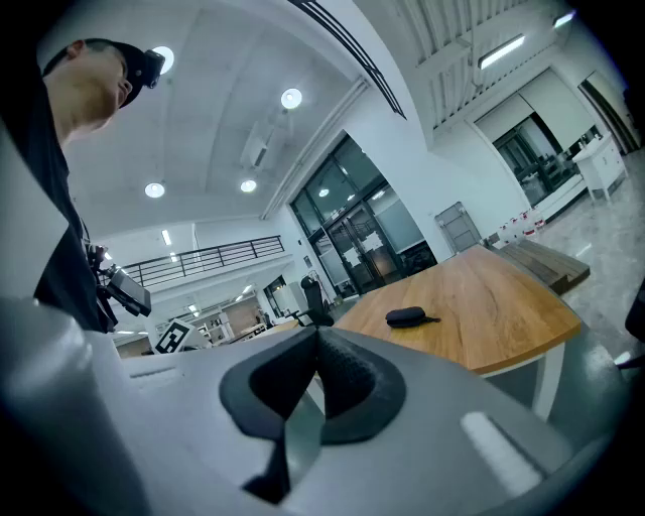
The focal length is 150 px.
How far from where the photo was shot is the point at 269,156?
4.176 metres

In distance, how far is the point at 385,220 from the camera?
3.664 meters

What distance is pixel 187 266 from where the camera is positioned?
3731mm

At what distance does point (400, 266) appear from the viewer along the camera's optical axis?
11.683ft

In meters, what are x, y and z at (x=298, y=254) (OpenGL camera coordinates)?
(-0.773, -0.045, -5.566)

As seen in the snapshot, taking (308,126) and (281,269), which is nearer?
(308,126)

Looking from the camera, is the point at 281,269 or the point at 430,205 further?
the point at 281,269

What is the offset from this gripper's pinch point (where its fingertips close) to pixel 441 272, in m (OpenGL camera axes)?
(0.679, -0.054, -0.596)

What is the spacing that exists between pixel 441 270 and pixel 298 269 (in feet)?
17.165

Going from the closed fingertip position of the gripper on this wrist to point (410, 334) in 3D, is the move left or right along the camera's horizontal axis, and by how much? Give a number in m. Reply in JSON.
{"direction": "right", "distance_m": 0.289}

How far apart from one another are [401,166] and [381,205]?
3.555 feet

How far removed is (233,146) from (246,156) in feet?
1.631

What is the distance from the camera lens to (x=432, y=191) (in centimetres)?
248.6

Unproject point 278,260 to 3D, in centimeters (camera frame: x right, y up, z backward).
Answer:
(-150.8, -26.7, -547.3)

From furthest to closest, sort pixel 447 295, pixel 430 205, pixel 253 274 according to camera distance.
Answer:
pixel 253 274
pixel 430 205
pixel 447 295

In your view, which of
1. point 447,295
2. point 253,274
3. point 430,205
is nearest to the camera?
point 447,295

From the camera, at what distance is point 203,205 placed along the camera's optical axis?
14.402 ft

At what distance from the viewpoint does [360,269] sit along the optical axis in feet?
14.609

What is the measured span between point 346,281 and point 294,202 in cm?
353.9

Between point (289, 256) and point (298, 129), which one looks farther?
point (289, 256)

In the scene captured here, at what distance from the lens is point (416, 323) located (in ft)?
1.394

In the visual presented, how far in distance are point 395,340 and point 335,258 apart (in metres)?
4.627

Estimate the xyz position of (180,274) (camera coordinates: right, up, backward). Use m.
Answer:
(-4.108, -0.635, -3.562)

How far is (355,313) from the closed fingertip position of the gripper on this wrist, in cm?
91.2

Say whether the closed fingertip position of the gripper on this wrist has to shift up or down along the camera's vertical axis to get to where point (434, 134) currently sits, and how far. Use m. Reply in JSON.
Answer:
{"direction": "up", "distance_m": 2.388}

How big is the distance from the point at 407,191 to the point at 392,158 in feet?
2.707

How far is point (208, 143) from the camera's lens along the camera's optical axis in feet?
9.974
